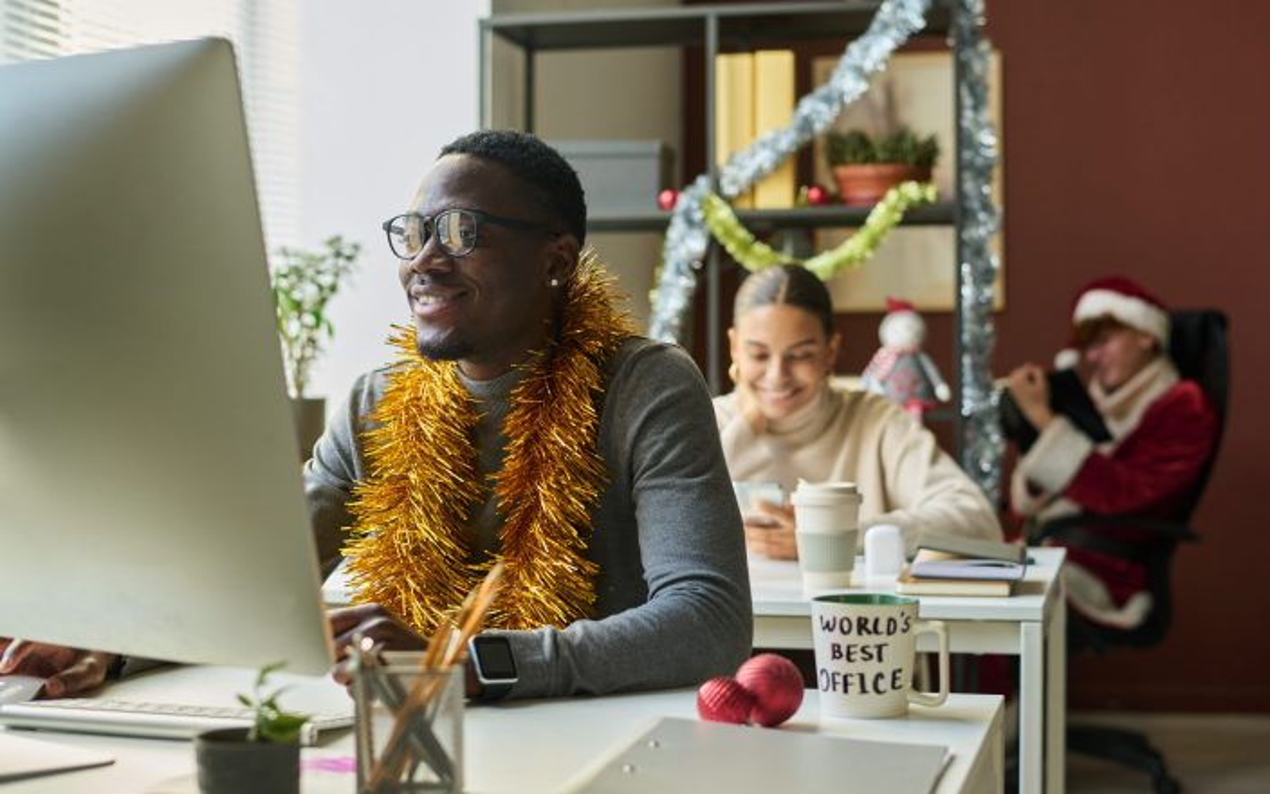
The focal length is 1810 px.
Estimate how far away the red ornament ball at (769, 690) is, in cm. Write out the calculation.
Endpoints: (769, 653), (769, 727)
True size ≈ 5.9 cm
Size in the image = 727 - 653 = 74 px
Depth = focal length · true size / size in the image = 1810 · 5.9 / 74 = 144.3 cm
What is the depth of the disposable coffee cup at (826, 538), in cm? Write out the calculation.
Endpoints: (826, 482), (826, 590)
True size ≈ 15.5 cm
Size in the image = 590 - 482 = 108 px
Depth = focal length · true size / size in the image = 1810 · 15.5 / 108 = 259.8 cm
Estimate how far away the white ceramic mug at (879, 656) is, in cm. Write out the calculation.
Endpoints: (814, 655), (949, 655)
True size ≈ 11.3 cm
Size in the image = 949 - 814 = 135 px
Depth = focal length · true size / size in the image = 1810 · 11.3 / 135 = 151.5 cm
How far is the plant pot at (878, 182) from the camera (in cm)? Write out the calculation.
Endpoints: (832, 178), (930, 178)
True size ≈ 23.0 cm
Size in the image = 930 - 832 = 98 px
Depth = focal length · true size / size in the image = 1810 · 23.0 / 98 = 424.8 cm
